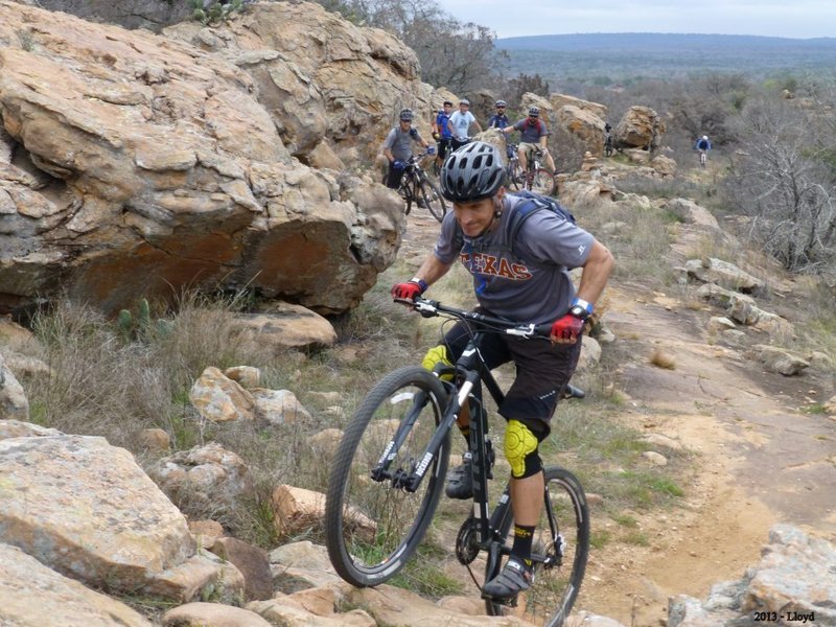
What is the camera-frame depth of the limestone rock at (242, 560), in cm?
350.2
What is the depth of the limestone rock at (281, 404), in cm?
578.5
